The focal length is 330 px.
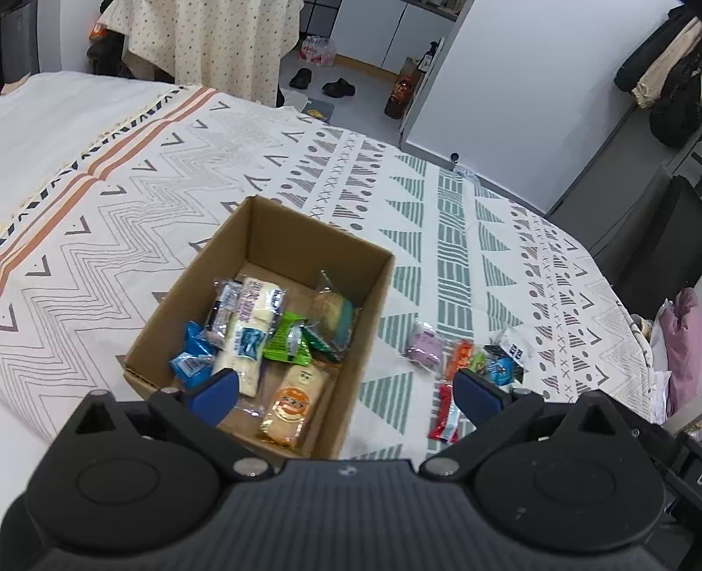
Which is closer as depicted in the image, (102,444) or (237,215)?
(102,444)

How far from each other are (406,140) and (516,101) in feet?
2.001

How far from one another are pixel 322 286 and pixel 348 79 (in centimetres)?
230.3

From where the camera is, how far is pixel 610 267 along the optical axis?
0.661 meters

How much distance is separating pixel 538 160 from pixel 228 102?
1505 mm

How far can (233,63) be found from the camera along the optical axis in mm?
673

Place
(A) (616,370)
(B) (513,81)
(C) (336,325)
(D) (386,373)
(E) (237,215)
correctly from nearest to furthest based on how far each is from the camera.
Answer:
(E) (237,215), (C) (336,325), (D) (386,373), (A) (616,370), (B) (513,81)

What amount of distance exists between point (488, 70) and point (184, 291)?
1.534 metres

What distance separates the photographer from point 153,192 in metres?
0.401

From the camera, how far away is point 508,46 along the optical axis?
99.0 cm

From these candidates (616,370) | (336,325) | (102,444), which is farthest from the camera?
(616,370)

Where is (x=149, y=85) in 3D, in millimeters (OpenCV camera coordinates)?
(-482, -508, 571)

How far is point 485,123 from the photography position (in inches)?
52.29

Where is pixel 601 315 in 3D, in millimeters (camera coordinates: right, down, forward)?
(528, 47, 523)

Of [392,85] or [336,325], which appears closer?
[336,325]

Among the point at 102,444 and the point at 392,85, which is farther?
the point at 392,85

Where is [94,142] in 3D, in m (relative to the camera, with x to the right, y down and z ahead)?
(-0.468, -0.280, 0.422)

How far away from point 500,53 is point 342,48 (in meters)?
1.609

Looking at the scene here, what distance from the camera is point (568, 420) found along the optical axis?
0.067m

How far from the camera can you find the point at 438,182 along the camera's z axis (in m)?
0.622

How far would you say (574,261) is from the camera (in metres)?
0.605

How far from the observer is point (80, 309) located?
27.0 centimetres

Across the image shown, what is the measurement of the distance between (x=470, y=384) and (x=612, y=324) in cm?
63.4
